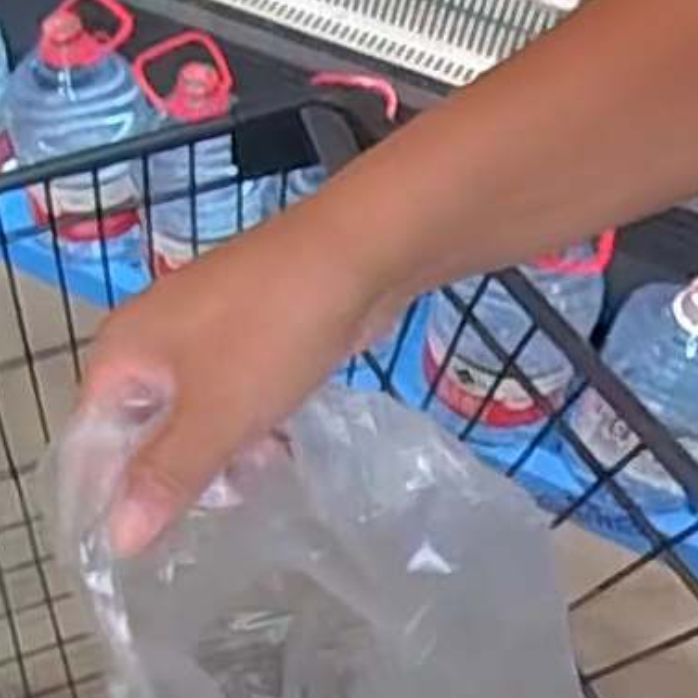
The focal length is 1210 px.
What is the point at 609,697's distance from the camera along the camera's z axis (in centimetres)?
111.4

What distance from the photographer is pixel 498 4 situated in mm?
1217

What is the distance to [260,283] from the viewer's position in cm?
37.9

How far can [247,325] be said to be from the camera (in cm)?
37.9

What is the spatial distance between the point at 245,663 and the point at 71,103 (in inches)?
34.57

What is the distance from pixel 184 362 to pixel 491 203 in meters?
0.108

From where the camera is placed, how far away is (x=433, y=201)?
372mm

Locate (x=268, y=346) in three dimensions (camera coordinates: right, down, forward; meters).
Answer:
(-0.025, -0.001, 0.378)

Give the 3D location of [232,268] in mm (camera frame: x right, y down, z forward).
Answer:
(-37, -26, 384)

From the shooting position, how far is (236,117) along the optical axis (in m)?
0.570

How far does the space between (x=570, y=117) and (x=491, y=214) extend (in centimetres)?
3.7

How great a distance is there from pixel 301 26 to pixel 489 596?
89.9 centimetres

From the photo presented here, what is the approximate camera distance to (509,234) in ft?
1.273

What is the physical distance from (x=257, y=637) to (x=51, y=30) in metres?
0.766

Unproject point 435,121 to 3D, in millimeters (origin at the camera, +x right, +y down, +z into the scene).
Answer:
(26, -71, 382)

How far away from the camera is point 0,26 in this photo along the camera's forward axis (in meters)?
1.372

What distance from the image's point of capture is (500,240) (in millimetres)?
389
